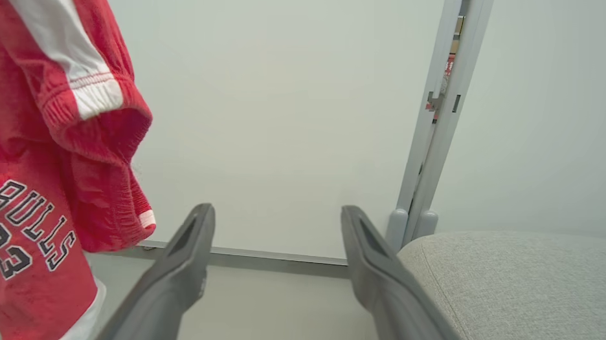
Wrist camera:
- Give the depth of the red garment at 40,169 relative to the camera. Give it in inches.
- It's about 7.0 in away.
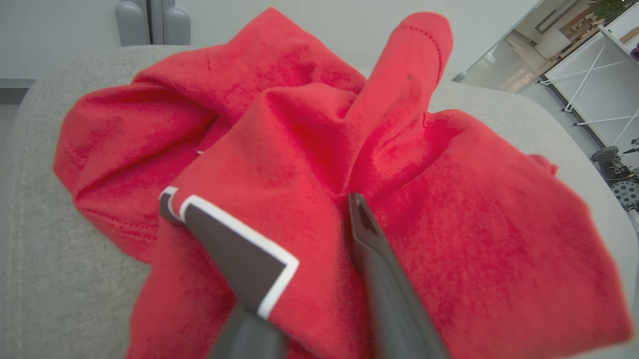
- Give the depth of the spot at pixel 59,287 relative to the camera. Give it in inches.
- It's about 4.7 in away.
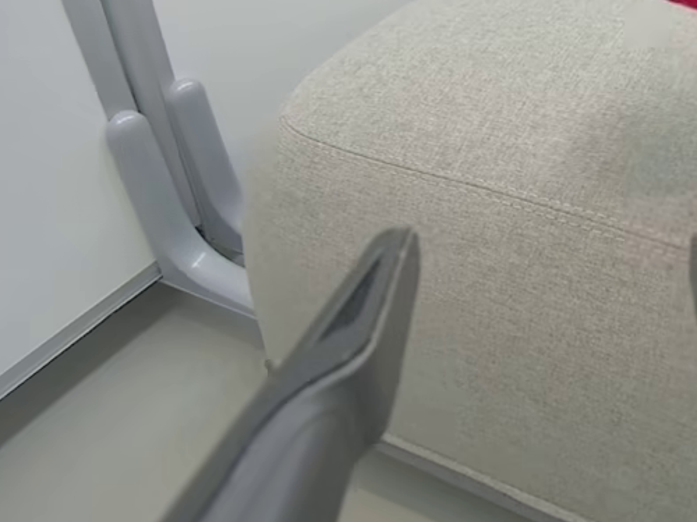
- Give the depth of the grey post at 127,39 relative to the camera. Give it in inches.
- It's about 25.6 in away.
